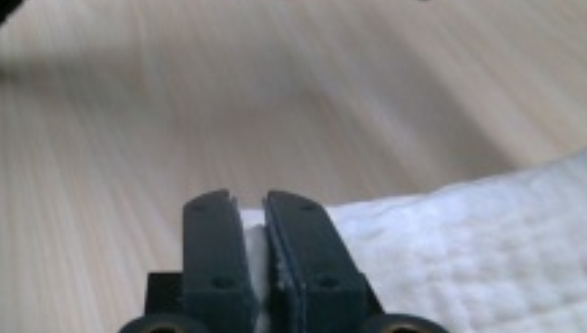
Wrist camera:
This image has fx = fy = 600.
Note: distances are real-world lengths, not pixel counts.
Q1. Point (34,55) is how far from point (129,192)? Tell me briefly.
A1. My estimate is 4.0 inches.

Q2. In this picture, how far from the camera is point (28,58)? Tell me briefly.
A2. The depth is 10.3 inches.

Q3. Which is further off, point (126,301) or point (129,192)? Tell me briefly.
A3. The farther one is point (129,192).

Q4. How far away from the viewer does point (470,4) sit? Tell me briefly.
A4. About 10.0 inches from the camera.

Q5. Which is nearer to the camera, would you say: point (34,55) or point (307,148)? Tell me briefly.
A5. Point (307,148) sits closer.

